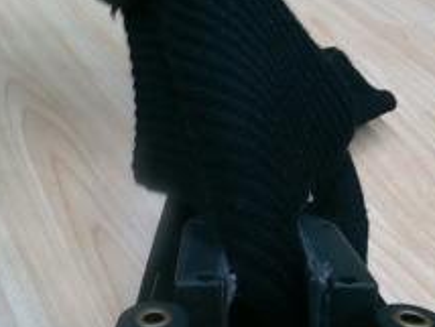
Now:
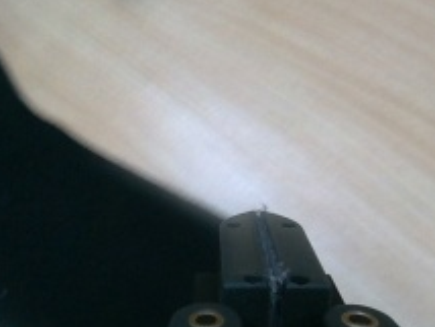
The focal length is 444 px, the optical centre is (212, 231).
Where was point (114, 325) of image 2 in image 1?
out of view
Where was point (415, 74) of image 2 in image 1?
out of view
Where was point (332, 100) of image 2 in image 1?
out of view
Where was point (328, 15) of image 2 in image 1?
out of view
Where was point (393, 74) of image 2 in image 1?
out of view
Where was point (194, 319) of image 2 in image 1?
on the gripper
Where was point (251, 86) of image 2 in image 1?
out of view
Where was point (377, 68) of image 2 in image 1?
out of view
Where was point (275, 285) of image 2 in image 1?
on the gripper
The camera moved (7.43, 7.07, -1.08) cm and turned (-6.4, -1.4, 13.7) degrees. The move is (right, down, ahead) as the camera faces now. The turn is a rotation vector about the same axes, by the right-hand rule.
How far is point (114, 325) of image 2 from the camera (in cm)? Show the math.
Match in image 1: out of view, so can't triangulate
Depth ≈ 14.5 cm
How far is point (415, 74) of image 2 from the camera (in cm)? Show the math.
Match in image 1: out of view, so can't triangulate
Depth ≈ 20.8 cm
